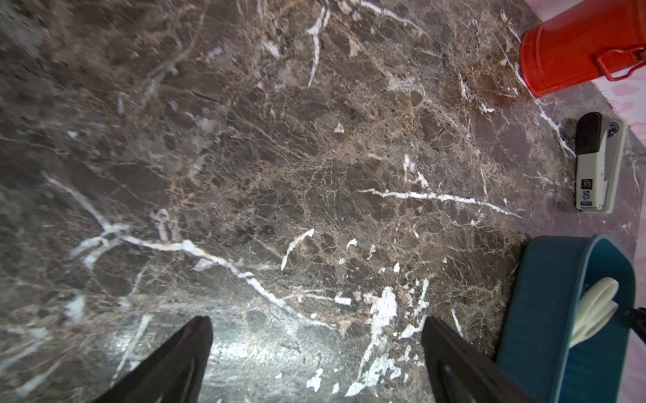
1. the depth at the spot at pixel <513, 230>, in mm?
Depth: 311 mm.
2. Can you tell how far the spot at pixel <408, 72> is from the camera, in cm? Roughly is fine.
Roughly 24 cm.
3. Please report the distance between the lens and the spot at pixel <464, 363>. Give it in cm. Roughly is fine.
Estimated at 7 cm.
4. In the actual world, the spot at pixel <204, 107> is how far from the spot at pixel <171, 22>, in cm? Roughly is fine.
Close to 6 cm.
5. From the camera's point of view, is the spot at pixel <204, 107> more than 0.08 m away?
Yes.
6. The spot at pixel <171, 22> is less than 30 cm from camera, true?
Yes.
